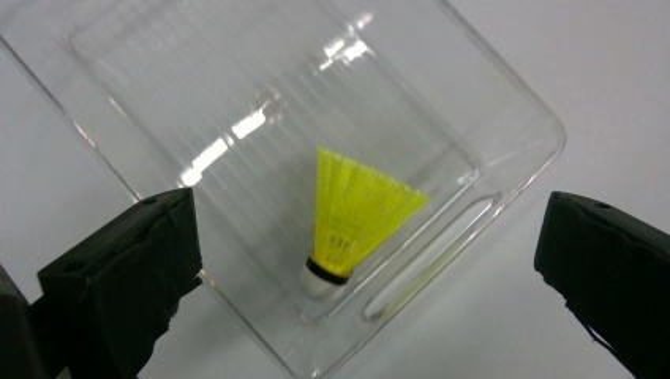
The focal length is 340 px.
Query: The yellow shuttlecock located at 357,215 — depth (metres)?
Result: ~0.196 metres
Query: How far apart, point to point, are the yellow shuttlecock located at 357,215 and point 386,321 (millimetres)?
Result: ~72 millimetres
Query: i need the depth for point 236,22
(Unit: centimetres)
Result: ~22.8 centimetres
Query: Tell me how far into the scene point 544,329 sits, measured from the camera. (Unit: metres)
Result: ~0.217 metres
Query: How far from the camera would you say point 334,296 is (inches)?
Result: ~8.4 inches
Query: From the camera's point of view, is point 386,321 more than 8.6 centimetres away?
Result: yes
